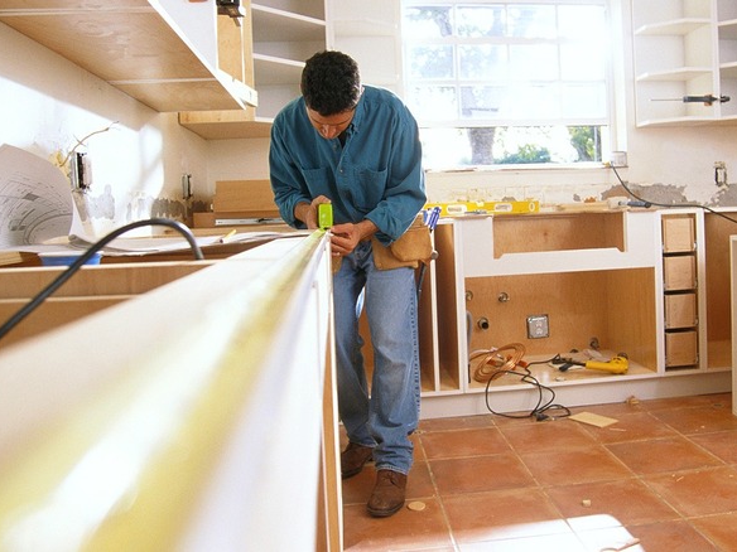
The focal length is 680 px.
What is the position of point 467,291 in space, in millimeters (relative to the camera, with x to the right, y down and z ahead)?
(496, 79, 3406)

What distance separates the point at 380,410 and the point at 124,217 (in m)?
0.98

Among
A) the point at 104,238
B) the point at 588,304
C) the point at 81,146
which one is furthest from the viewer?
the point at 588,304

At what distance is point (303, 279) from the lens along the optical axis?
15.6 inches

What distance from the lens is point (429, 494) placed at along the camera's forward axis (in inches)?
80.4

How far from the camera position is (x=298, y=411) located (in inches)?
15.9

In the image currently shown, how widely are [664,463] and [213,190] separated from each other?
8.30 ft

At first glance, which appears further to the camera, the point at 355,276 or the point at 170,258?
the point at 355,276

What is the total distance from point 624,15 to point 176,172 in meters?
2.56

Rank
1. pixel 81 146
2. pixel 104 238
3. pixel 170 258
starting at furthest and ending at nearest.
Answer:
pixel 81 146 → pixel 170 258 → pixel 104 238

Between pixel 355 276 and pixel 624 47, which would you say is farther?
pixel 624 47

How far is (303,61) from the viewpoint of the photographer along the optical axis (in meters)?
3.54

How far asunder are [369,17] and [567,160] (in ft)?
4.43

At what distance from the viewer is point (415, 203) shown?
1973mm

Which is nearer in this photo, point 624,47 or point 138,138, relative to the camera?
point 138,138

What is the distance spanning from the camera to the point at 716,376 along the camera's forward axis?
3.03 meters

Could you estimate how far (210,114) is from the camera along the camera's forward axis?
9.75 ft

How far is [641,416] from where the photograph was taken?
2720 millimetres

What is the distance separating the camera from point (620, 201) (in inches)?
121

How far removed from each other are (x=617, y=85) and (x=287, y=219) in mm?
2513

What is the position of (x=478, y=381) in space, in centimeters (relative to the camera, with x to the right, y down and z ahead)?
(47, 45, 291)

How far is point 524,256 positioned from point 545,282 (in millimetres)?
684

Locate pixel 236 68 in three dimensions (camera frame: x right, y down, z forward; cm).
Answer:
(-54, -86, 279)
